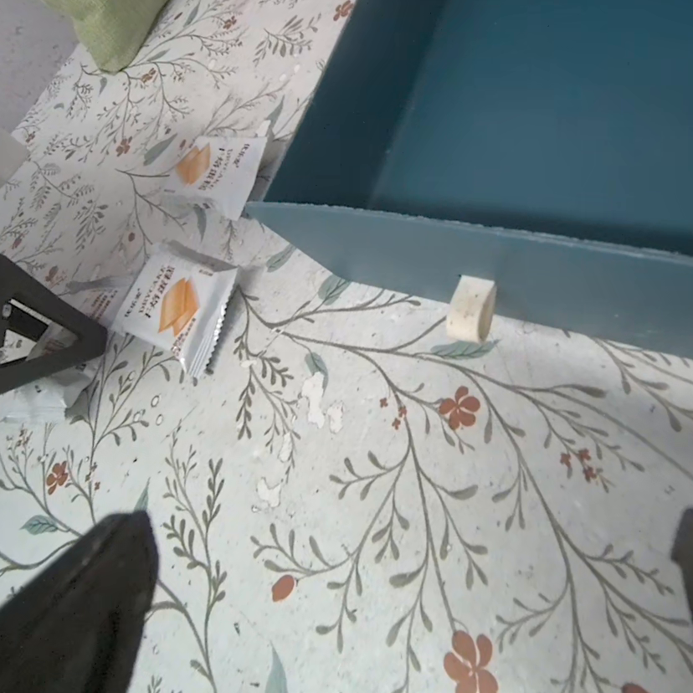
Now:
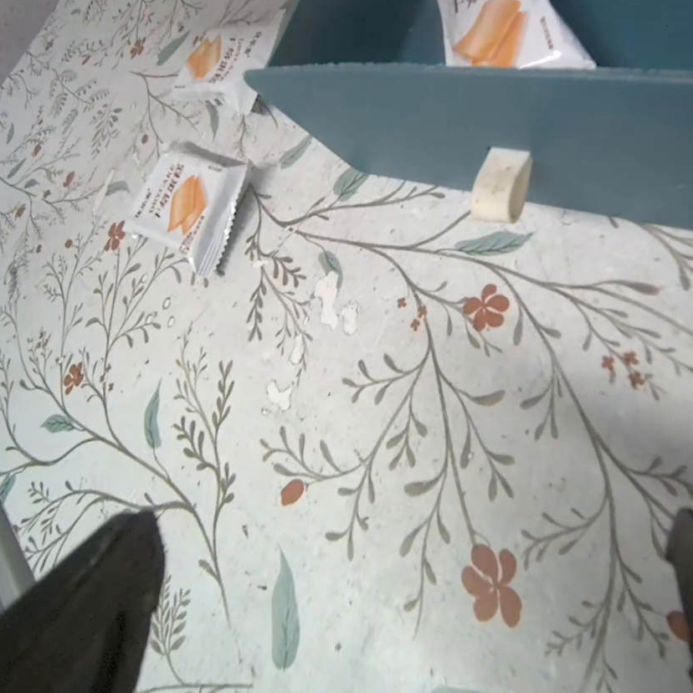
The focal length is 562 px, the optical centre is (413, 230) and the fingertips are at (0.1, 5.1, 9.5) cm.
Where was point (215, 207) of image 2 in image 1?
[206, 310]
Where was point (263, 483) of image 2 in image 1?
[254, 580]
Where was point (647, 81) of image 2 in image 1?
[583, 248]
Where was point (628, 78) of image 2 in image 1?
[570, 244]
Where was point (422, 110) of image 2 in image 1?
[402, 246]
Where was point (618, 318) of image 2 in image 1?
[573, 418]
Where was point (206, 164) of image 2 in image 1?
[196, 268]
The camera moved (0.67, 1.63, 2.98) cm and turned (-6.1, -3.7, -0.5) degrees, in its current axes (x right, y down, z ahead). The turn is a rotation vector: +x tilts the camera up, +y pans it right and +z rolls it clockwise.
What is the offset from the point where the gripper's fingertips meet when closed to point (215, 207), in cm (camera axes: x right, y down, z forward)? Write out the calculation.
Match in image 1: (206, 310)
Lens distortion: small, but non-square pixels can throw off triangulation
Depth by eye ≈ 26.9 cm
Right of the camera = (x − centre x) × depth / focal length = (215 − 413) × 26.9 / 562 = -9.5 cm
Down from the camera = (y − centre y) × depth / focal length = (207 − 230) × 26.9 / 562 = -1.1 cm
Offset = (right, down, depth) − fingertips = (-9.5, -1.1, 26.9) − (0.1, 5.1, 9.5) = (-9.6, -6.2, 17.4) cm
Is that point where the fingertips would close? no
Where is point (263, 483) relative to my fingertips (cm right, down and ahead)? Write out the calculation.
Match in image 1: (254, 580)
Lens distortion: small
Without the rotation = (254, 580) rotated by (6.1, 3.7, 0.5) degrees = (298, 496)
Parallax in x = 298 − 263 = 35 px
Pixels from centre = 298 − 413 = -115 px
Depth = (focal length × move right − pixels from centre × move ahead) / parallax = (562 × 0.67 − (-115) × 2.98) / 35 = (376.54 − (-342.7)) / 35 = 719.24 / 35 = 20.5 cm
Right of the camera ≈ -5.5 cm
Down from the camera ≈ 8.7 cm
Offset = (right, down, depth) − fingertips = (-5.5, 8.7, 20.5) − (0.1, 5.1, 9.5) = (-5.6, 3.6, 11.0) cm
Is that point where the fingertips would close? no
